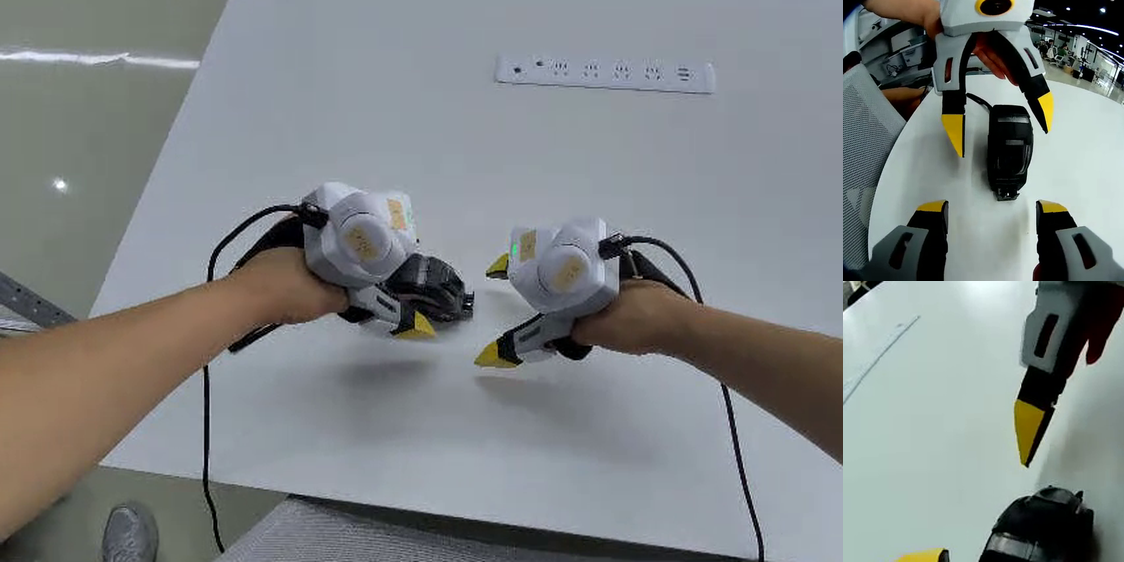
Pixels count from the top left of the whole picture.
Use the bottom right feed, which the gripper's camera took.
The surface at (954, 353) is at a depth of 35.0 cm.
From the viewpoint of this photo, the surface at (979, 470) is 21.9 cm away.
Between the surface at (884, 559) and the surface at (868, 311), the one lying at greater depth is the surface at (868, 311).
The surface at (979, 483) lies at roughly 21.1 cm from the camera.
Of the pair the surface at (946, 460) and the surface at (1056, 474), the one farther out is the surface at (946, 460).
